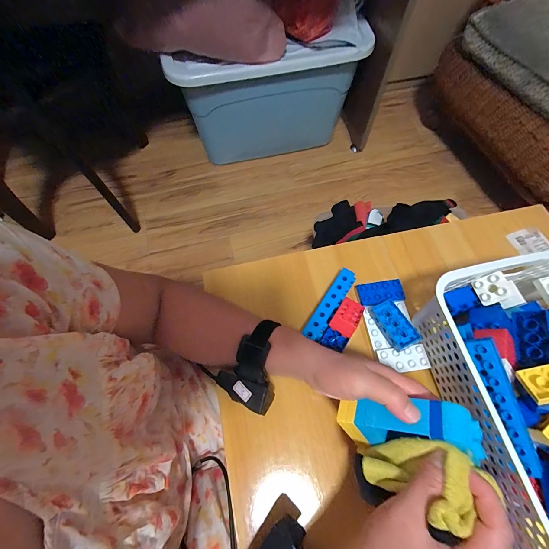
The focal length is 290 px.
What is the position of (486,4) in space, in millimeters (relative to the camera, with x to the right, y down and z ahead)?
(682, -872, 923)

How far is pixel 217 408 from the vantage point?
0.397 metres

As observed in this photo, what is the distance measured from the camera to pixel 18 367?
0.198 m

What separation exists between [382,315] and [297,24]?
0.905m

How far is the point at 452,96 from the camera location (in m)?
1.049

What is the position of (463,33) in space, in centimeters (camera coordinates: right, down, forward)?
(62.4, -79.5, 94.2)

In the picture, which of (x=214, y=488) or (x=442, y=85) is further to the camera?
(x=442, y=85)

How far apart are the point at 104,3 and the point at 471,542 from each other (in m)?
1.033

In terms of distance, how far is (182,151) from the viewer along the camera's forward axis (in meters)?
1.229

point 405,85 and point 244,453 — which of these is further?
point 405,85

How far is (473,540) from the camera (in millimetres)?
207

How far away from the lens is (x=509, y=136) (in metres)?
0.917

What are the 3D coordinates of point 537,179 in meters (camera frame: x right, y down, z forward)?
(0.802, -0.290, 0.873)

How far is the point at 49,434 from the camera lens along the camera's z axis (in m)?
0.200

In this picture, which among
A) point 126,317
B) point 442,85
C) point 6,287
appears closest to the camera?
point 6,287

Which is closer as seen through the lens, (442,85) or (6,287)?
(6,287)

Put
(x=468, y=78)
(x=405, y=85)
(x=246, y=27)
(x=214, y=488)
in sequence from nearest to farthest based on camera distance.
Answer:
(x=214, y=488)
(x=246, y=27)
(x=468, y=78)
(x=405, y=85)

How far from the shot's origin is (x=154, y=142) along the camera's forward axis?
122.5 cm

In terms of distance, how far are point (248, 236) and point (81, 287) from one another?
809 mm

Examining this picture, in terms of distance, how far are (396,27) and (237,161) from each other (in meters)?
0.685

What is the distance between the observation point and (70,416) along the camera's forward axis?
8.59 inches

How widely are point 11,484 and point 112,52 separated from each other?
1000 millimetres

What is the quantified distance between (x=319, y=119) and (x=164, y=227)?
2.339 ft
